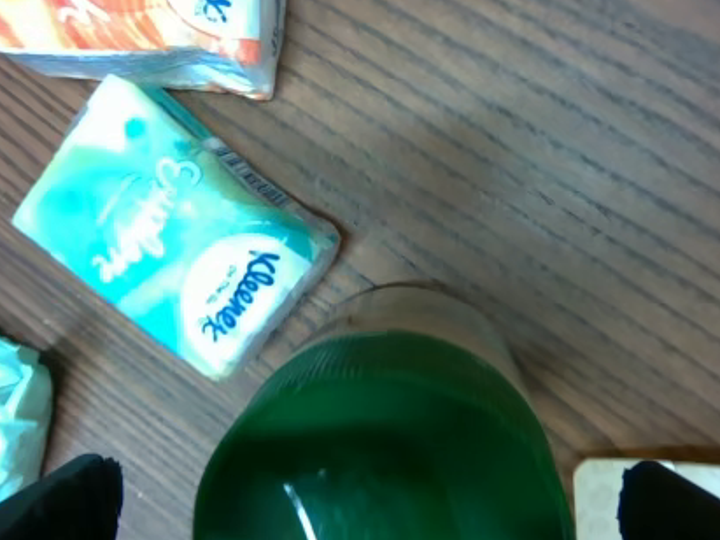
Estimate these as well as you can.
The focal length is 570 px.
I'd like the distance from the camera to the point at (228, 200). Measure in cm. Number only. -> 14.6
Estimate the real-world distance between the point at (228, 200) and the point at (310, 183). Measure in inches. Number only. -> 1.3
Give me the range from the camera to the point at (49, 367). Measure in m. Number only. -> 0.193
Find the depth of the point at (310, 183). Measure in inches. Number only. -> 6.8
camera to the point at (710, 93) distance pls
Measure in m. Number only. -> 0.154
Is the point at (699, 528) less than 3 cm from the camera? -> No
